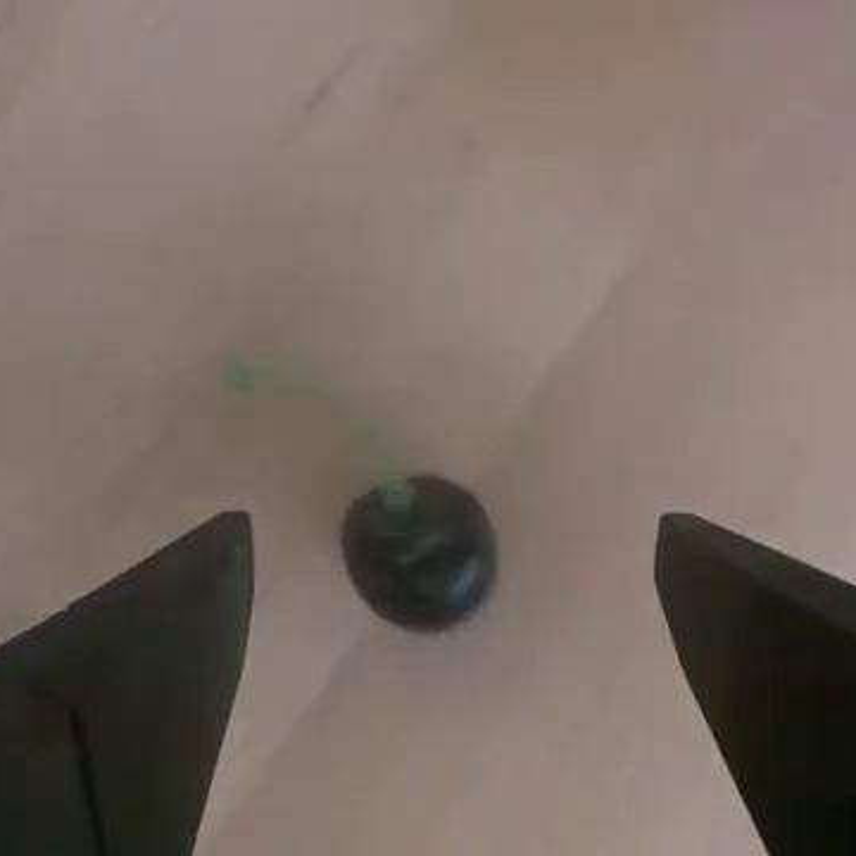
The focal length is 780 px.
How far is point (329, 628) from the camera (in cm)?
13.7
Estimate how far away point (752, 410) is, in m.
0.14
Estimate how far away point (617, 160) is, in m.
0.13
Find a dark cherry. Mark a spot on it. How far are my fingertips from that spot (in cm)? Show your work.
Where the fingertips would meet: pixel (443, 559), depth ≈ 10.9 cm
Dark cherry: pixel (419, 552), depth ≈ 13.0 cm
Ahead = object depth - fingertip depth = 13.0 - 10.9 = 2.1 cm
Right of the fingertips ≈ -0.2 cm
Down from the fingertips ≈ 0.2 cm
Distance = sqrt(ahead^2 + right^2 + down^2) = sqrt(2.1^2 + (-0.2)^2 + 0.2^2) = 2.1 cm
